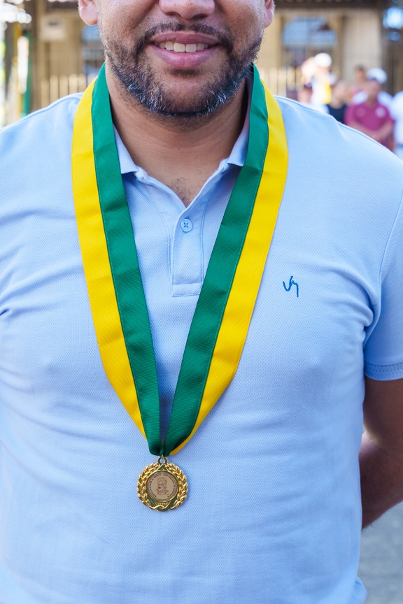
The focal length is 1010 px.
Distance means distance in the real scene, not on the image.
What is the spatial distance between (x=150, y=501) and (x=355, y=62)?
1710cm

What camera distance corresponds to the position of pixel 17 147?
1797mm

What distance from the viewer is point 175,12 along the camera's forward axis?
1650 millimetres

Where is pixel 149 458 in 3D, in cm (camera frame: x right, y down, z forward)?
(-8, 25, 162)

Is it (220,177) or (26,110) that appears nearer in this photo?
(220,177)

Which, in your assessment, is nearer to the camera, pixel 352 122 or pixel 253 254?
pixel 253 254

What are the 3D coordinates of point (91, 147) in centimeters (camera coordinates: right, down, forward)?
(-20, -27, 177)

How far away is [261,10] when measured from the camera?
5.68 feet

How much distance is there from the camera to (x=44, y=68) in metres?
17.5

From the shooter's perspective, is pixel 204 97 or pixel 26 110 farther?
pixel 26 110

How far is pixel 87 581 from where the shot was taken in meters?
1.63

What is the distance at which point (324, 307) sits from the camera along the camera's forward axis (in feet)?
5.45

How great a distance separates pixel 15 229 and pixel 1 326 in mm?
166

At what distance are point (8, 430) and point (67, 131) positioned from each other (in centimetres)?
54

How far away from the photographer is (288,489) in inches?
64.6

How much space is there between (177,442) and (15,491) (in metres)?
0.32

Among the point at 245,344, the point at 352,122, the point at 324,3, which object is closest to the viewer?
the point at 245,344

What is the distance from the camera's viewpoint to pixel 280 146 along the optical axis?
181 cm

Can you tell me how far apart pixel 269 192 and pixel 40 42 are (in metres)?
16.5

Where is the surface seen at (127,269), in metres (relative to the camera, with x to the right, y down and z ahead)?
(-0.12, -0.05, 1.64)

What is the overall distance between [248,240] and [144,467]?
16.1 inches

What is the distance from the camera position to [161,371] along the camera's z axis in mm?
1666

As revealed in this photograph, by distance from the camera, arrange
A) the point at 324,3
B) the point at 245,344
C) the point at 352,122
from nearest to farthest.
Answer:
the point at 245,344, the point at 352,122, the point at 324,3
